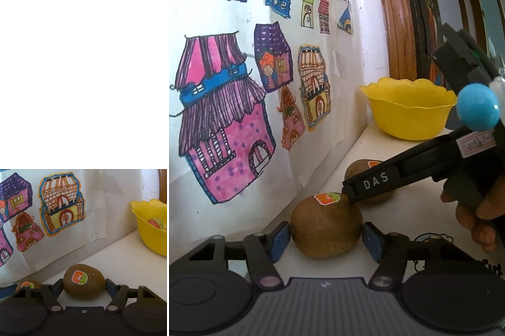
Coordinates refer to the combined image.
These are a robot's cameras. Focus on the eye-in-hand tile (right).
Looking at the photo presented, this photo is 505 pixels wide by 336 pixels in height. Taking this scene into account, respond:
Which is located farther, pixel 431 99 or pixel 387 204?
pixel 431 99

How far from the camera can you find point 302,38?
0.592 ft

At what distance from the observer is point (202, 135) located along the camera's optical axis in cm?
9.2

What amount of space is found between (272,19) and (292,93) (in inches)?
3.10

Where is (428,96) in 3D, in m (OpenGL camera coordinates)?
(0.233, 0.185, -0.423)

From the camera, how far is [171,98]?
68 millimetres

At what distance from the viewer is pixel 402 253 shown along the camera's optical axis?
79 millimetres

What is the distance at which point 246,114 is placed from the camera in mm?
122

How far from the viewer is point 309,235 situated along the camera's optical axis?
0.14 meters

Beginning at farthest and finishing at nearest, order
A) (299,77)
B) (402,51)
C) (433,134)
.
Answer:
(402,51)
(433,134)
(299,77)

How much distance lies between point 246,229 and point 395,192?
18.5 centimetres

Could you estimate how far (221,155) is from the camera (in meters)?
0.11

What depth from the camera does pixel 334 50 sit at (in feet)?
0.89

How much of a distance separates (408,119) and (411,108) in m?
0.03

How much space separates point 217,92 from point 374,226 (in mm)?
139

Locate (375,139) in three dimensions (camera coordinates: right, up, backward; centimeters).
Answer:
(8.2, 6.2, -40.4)

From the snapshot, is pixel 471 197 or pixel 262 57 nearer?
pixel 471 197
